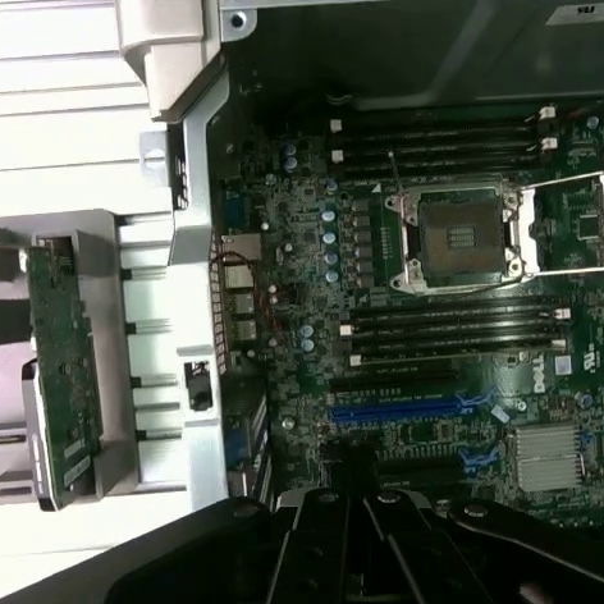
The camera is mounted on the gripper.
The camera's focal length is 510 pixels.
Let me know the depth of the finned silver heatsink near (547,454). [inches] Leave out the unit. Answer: 13.7
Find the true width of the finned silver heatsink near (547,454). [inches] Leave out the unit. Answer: 1.7
